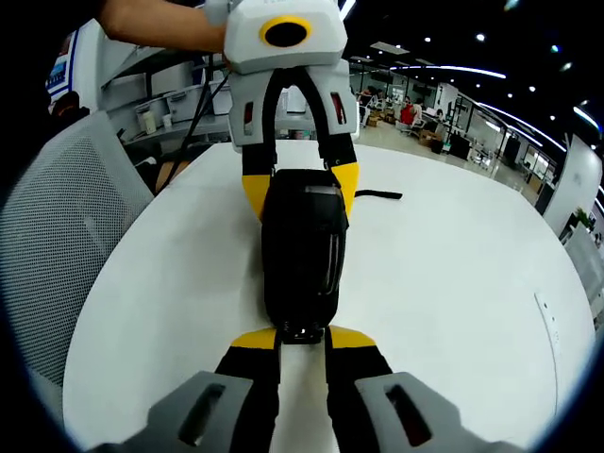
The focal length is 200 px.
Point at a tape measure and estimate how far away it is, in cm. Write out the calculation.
Location: (304, 249)
Endpoints: (261, 251), (344, 251)
Span in pixels = 344 − 261 = 83 px
Actual span ≈ 4.2 cm
Depth = focal length × actual span / span in pixels = 200 × 4.2 / 83 = 10.1 cm
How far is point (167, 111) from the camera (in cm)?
95.8
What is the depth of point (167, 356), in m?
0.095
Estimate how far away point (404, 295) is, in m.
0.145
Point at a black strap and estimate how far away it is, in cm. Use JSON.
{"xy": [378, 193], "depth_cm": 25.8}
